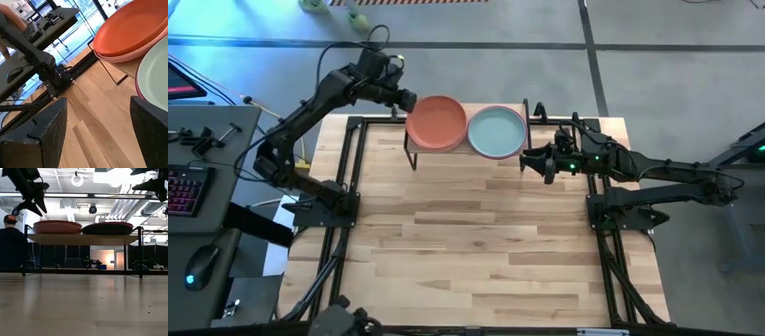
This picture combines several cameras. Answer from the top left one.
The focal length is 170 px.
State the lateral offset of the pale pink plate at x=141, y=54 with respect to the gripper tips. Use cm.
10.2 centimeters to the right, approximately.
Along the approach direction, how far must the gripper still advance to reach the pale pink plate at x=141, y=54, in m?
The pale pink plate at x=141, y=54 is 0.222 meters ahead.
